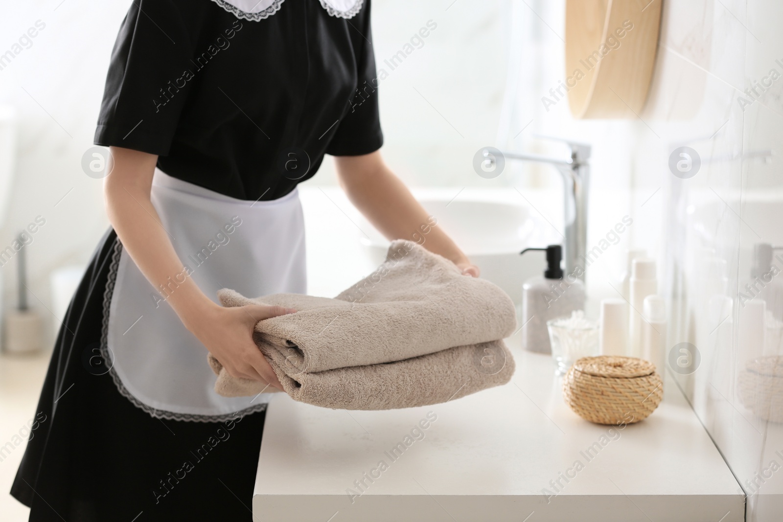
### Does the white bottle at [637, 298] fall at a range of less than 3 m from the camera?
Yes

### Work out which of the folded beige towel and the soap dispenser pump is closer to the camera.
The folded beige towel

### Checking: how far is the wicker lidded basket at [612, 389] from my camera right now?
Approximately 1.31 m

### What is the depth value of the basket lid at [614, 366]?
Approximately 1.36 m

